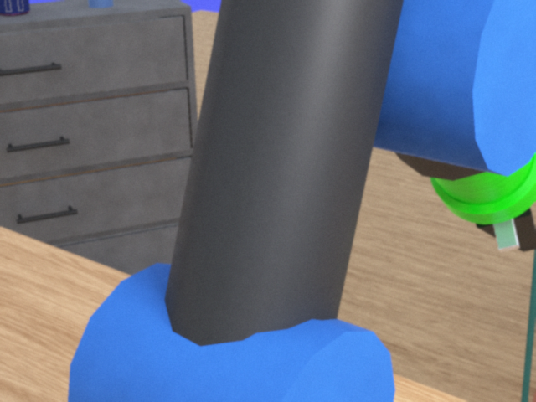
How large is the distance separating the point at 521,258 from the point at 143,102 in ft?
4.051

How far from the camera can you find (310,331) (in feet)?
1.267

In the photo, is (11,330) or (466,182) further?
(11,330)

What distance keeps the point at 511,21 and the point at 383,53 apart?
0.192ft

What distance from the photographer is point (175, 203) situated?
2.100 metres

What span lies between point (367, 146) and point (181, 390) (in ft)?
0.426

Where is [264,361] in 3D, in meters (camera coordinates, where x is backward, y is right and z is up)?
(-0.374, -0.002, -0.065)

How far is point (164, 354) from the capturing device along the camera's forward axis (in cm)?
39.5

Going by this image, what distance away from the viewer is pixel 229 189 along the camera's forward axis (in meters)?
0.384

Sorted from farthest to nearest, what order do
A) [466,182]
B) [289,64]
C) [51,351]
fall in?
[51,351] > [466,182] > [289,64]

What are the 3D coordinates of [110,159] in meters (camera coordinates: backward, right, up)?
(-2.005, -0.341, 0.090)

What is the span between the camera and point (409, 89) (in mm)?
406

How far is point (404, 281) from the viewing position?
251.9 centimetres

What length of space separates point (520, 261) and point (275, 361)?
235.3cm

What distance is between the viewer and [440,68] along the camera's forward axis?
1.291 feet

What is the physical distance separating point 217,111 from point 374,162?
120.42 inches

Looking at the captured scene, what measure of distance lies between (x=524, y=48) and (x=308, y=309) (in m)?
0.152

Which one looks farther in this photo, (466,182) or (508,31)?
(466,182)

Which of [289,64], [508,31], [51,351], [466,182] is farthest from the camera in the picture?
[51,351]

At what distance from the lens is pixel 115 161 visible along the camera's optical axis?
2011 millimetres

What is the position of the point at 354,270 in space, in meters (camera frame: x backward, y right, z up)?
(-2.593, 0.242, -0.193)

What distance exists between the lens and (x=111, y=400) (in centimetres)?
40.5

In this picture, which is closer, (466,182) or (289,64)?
(289,64)
